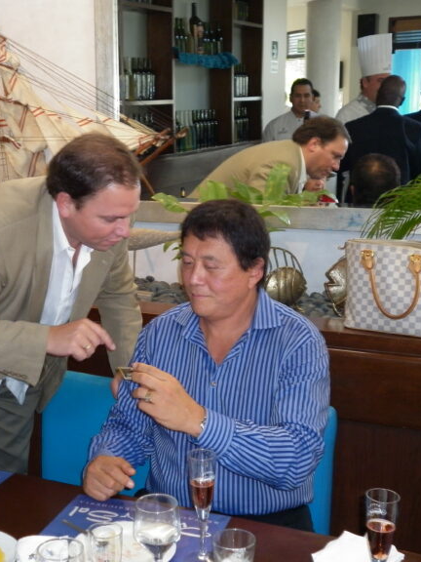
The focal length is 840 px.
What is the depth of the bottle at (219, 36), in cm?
730.0
